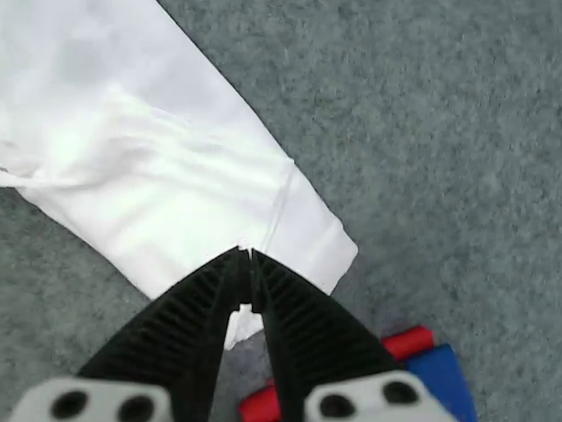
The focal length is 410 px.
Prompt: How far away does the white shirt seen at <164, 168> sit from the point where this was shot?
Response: 22.9 cm.

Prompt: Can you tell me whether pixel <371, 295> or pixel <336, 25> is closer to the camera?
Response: Pixel <336, 25>.

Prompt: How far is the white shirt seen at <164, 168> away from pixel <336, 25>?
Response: 12.9 cm.

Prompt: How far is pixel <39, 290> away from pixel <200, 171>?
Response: 11.4 cm.

